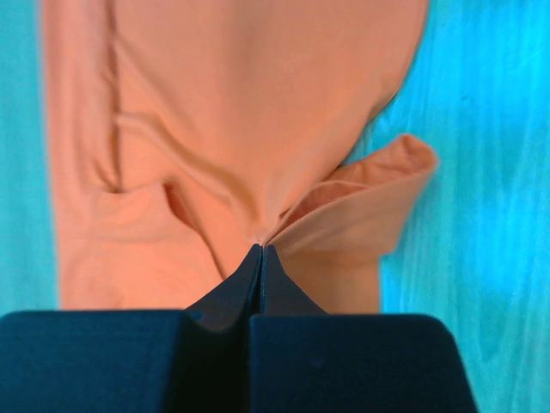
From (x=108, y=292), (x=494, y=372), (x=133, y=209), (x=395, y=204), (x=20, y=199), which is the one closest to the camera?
(x=395, y=204)

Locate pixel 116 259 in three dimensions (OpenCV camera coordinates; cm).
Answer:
(-15.5, 4.6, 32.3)

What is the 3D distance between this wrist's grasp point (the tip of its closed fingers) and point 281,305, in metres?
0.068

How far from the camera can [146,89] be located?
0.297m

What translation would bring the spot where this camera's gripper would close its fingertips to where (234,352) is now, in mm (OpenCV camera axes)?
(-1, 5, -99)

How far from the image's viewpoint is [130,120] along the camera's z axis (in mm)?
304

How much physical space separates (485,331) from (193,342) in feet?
0.804

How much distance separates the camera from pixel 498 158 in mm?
212

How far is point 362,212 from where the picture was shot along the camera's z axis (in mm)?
200

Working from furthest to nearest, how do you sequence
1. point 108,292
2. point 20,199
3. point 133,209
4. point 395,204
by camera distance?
point 20,199
point 108,292
point 133,209
point 395,204

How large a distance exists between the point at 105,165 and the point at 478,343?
1.114ft

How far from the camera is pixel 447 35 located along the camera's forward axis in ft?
0.711

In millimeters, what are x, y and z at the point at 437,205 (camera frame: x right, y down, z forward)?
(109, -4, 227)

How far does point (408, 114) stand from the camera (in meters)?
0.228

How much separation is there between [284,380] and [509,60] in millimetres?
252

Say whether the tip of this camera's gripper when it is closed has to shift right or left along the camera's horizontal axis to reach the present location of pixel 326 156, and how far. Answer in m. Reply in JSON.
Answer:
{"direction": "right", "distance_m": 0.040}

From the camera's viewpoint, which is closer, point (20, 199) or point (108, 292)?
point (108, 292)

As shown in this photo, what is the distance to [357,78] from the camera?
0.771 ft

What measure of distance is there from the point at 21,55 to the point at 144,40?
0.166m

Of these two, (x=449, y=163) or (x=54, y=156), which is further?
(x=54, y=156)

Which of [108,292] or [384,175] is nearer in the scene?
[384,175]

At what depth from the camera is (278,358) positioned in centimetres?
3.1

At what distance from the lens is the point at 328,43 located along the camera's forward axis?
240 mm

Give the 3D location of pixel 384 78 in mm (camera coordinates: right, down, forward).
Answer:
(73, -90, 228)

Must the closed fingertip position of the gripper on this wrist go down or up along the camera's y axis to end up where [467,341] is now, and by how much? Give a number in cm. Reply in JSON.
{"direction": "down", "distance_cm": 7.2}

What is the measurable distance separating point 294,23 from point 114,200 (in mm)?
217

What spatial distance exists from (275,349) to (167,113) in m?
0.294
